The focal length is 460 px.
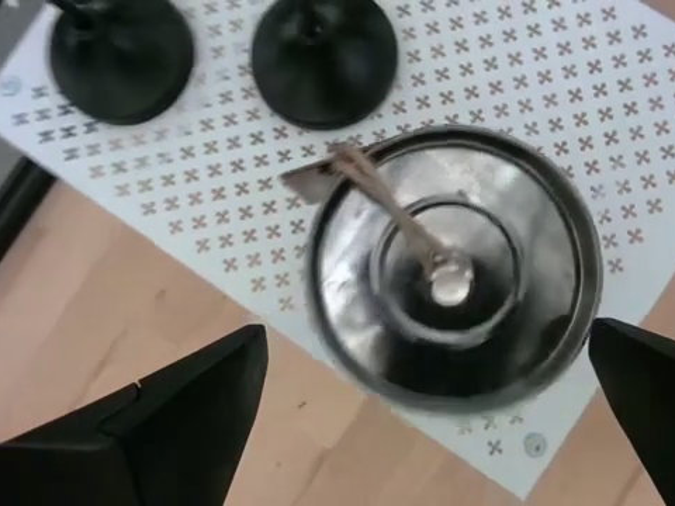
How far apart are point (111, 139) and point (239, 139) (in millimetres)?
64

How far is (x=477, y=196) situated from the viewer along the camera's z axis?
0.121 metres

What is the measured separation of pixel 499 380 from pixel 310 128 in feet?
0.473

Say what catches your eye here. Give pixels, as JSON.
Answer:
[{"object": "shiny silver-glass candle stick holder", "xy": [492, 338]}]

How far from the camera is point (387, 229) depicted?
0.396 feet

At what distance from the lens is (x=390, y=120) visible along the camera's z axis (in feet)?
0.698

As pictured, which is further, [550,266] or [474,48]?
[474,48]

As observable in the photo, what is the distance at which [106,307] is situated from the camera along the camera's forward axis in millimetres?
376

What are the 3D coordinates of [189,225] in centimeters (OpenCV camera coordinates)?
(-6.9, -1.3, 22.3)

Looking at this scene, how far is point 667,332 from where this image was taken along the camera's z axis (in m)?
0.307

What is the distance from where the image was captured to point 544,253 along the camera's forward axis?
0.119 metres

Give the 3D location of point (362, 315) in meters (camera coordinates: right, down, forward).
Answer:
(0.007, 0.017, 0.122)

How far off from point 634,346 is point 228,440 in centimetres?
8.1

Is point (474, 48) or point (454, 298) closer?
point (454, 298)

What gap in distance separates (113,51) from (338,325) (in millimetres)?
173

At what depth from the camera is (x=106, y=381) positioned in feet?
1.221

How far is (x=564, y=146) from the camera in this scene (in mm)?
201

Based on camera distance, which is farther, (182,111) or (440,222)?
(182,111)
